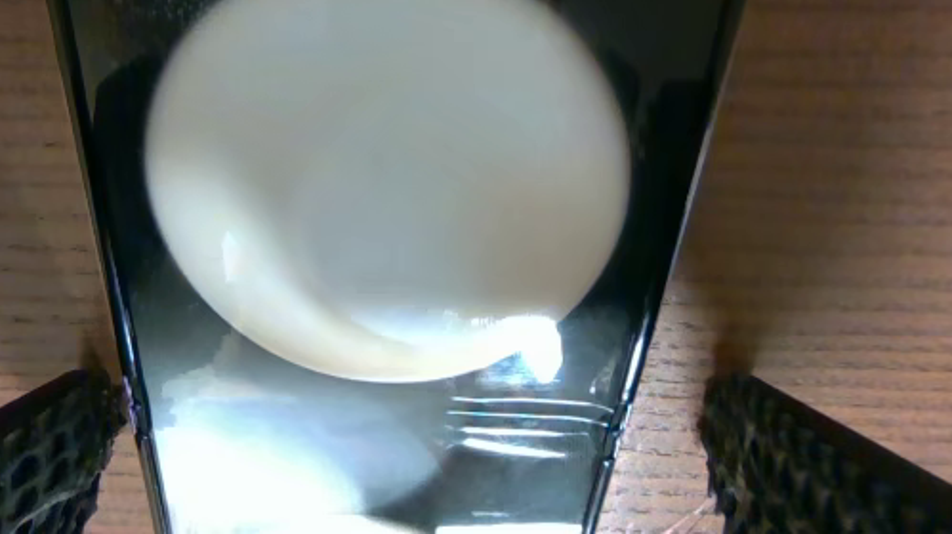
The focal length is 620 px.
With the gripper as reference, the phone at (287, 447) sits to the left.
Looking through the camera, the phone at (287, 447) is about 9.1 centimetres away.
